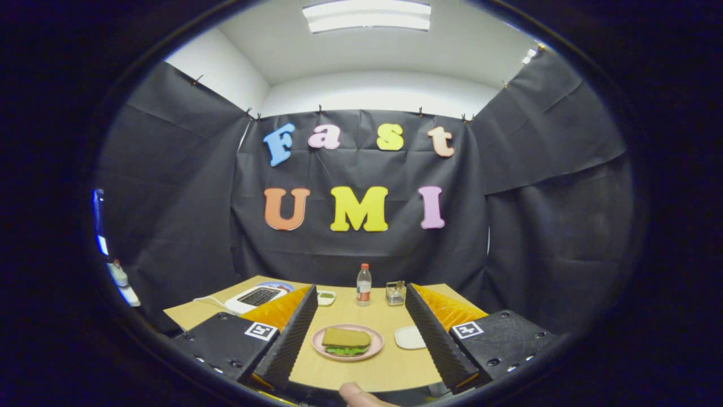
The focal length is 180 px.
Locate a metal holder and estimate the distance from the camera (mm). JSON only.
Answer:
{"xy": [396, 293], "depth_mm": 713}

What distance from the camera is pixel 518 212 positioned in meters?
0.785

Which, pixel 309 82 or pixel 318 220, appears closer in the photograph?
pixel 318 220

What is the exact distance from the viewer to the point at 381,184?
117.1 cm

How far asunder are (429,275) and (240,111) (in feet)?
6.484

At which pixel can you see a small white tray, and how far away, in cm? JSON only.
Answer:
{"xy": [409, 338], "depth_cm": 41.9}

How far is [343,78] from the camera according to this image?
4.771 feet

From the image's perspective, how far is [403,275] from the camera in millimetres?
1079

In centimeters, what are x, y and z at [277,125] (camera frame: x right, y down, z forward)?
(-71.1, -74.8, 118.6)

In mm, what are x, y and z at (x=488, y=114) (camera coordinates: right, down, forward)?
(955, -828, 989)

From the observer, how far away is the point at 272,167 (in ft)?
3.730

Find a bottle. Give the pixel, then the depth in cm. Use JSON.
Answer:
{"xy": [364, 284], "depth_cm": 69.3}

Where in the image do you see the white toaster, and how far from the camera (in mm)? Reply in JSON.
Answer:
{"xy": [255, 298], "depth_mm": 372}

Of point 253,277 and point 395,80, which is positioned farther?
point 395,80

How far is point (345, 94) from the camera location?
1.403 m

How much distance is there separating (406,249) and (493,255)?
0.605 metres

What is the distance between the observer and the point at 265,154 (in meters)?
1.148

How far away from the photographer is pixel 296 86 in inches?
58.04

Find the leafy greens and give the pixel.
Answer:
(345,351)

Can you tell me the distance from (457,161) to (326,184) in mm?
939

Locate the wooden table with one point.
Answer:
(366,370)

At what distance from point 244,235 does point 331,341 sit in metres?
0.988
